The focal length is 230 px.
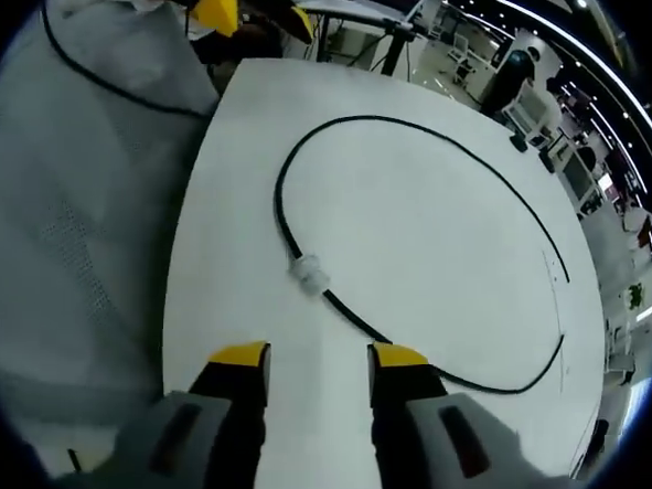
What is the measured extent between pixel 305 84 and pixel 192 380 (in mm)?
441

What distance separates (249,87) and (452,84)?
4133 millimetres

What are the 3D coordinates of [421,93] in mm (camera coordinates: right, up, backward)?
(231, 359, -435)

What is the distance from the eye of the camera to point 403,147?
0.307 meters

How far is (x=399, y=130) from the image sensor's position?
32.6cm

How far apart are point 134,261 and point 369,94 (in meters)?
0.442

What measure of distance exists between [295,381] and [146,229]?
19.6 centimetres

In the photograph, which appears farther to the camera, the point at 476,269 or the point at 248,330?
the point at 476,269

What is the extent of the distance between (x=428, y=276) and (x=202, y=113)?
357mm

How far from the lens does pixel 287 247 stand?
7.99 inches

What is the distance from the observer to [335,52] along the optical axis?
7.276 feet

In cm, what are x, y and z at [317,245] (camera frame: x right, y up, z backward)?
(-0.8, -0.1, -21.0)

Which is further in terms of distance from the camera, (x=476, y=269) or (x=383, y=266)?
(x=476, y=269)

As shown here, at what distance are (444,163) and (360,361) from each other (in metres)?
0.307

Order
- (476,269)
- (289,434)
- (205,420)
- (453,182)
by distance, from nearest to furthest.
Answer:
(205,420), (289,434), (476,269), (453,182)

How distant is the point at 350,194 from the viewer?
244mm

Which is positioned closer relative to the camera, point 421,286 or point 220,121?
point 421,286

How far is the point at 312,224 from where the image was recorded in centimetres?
21.9

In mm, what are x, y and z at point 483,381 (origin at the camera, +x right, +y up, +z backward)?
(176, -152, -180)

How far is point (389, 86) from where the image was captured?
15.97 inches

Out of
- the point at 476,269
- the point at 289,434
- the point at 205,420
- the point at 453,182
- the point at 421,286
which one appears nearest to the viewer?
the point at 205,420

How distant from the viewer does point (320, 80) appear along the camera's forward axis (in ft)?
1.165

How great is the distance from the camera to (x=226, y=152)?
236 mm
